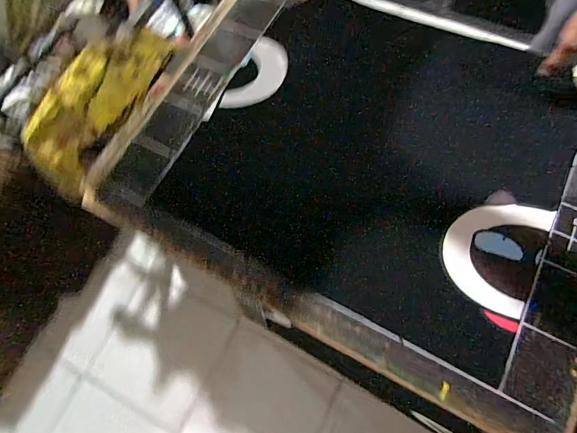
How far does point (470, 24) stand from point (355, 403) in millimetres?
1643

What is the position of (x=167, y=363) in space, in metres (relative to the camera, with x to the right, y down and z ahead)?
(-0.422, 0.513, 1.260)

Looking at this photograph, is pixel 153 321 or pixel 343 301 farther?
pixel 153 321

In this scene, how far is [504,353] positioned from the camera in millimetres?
491

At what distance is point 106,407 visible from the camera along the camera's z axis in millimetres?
1209

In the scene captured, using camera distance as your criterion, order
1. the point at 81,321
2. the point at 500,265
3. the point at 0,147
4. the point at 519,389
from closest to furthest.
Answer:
1. the point at 519,389
2. the point at 500,265
3. the point at 0,147
4. the point at 81,321

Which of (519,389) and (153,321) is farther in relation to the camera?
(153,321)

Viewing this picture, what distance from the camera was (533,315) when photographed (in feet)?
1.646

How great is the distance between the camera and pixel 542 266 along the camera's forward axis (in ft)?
1.723

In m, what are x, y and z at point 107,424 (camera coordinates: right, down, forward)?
(-0.597, 0.688, 1.196)

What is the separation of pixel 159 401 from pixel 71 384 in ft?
1.026

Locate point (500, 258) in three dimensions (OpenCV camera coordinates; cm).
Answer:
(31.3, 6.2, 53.5)

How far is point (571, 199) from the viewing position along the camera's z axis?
0.554 meters

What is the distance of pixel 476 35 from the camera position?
163.3 centimetres

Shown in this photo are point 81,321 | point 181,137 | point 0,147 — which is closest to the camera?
point 181,137

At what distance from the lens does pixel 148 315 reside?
1318mm

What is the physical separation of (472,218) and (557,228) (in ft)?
0.397

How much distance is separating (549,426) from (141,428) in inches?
46.09

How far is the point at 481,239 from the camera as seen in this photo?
1.794 ft

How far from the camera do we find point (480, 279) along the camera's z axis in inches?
20.69

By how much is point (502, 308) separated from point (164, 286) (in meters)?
1.131

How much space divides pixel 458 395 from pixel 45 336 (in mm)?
1341

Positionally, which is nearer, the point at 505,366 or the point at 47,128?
the point at 505,366
